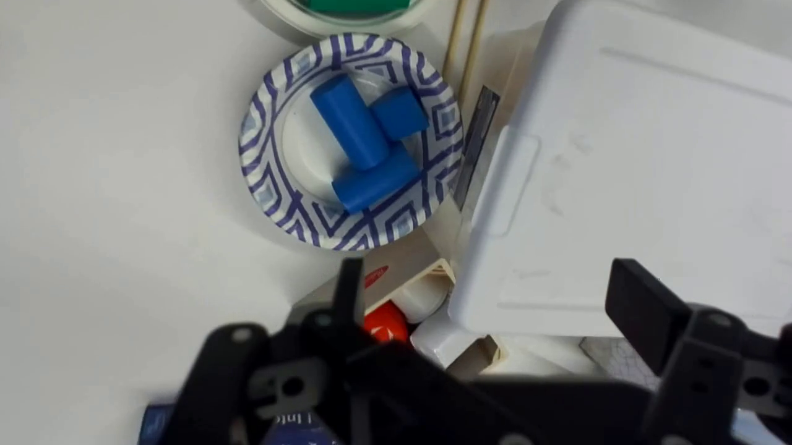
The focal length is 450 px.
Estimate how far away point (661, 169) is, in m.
0.273
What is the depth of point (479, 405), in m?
0.077
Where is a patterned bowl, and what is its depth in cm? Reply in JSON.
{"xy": [258, 139], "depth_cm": 28.0}
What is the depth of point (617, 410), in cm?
8.7
